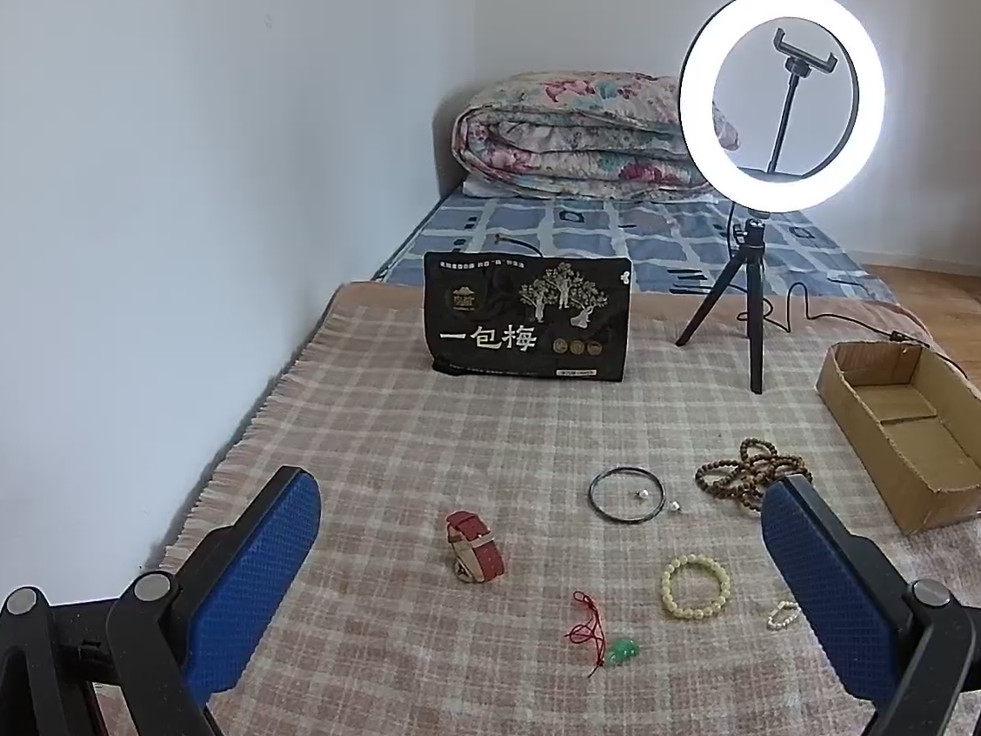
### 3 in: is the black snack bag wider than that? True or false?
True.

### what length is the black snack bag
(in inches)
9.3 in.

